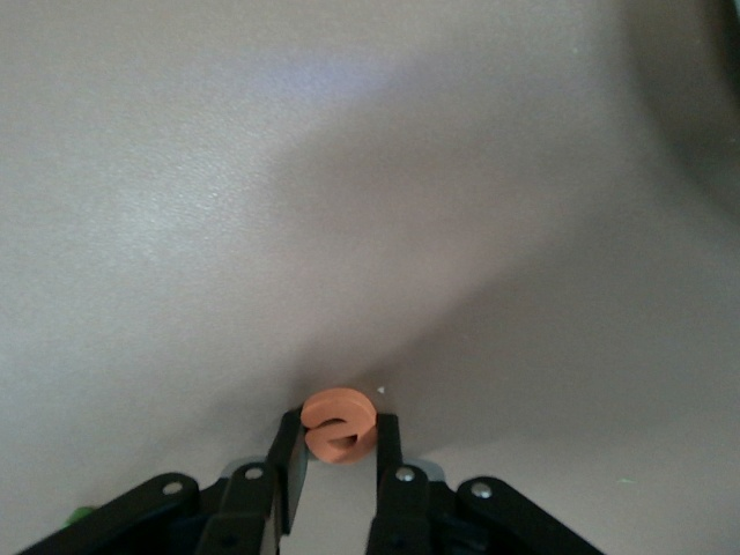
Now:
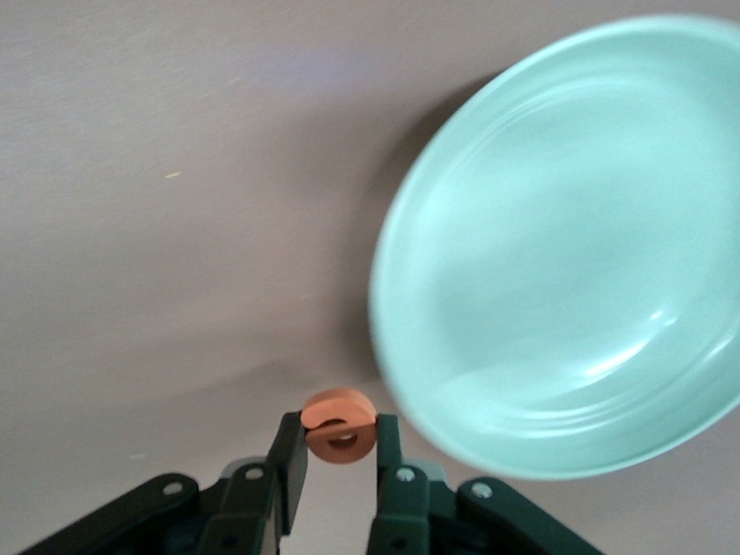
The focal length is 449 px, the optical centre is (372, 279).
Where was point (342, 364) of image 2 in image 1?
[656, 155]
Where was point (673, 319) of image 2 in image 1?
out of view
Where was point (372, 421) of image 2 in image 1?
on the gripper
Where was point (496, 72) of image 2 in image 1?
out of view
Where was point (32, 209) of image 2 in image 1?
[190, 37]
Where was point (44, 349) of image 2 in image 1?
[239, 248]
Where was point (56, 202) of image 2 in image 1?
[215, 16]
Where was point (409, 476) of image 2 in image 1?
on the gripper
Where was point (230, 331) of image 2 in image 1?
[479, 145]
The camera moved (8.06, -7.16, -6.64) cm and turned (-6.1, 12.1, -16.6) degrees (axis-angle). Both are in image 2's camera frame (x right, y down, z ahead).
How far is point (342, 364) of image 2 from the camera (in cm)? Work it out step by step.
Match in image 1: (656, 155)
Lens distortion: small
Without the rotation = (656, 155) rotated by (6.1, -12.1, 16.6) degrees = (570, 186)
Disparity in x = 570 - 342 = 228 px
Pixels from centre = 570 - 372 = 198 px
Depth = (focal length * move right - pixels from centre * move ahead) / disparity = (449 * 8.06 - 198 * (-6.64)) / 228 = (3618.94 - (-1314.72)) / 228 = 4933.66 / 228 = 21.6 cm
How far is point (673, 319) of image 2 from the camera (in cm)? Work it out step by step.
Match in image 1: out of view, so can't triangulate
Depth by eye: about 21.9 cm
